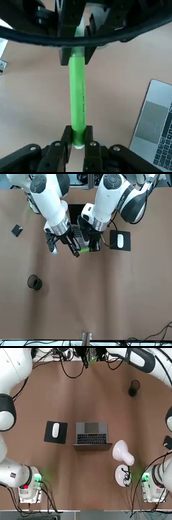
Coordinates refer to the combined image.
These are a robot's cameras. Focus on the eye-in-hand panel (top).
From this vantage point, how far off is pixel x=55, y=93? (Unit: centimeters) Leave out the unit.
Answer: 54.7
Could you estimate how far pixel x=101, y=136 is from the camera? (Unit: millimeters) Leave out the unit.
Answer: 513
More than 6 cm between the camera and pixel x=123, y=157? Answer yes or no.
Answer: Yes.
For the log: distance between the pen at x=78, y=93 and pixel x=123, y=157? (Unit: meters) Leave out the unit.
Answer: 0.069
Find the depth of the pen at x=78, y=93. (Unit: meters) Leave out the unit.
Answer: 0.137
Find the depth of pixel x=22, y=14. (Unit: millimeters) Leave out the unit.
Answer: 95
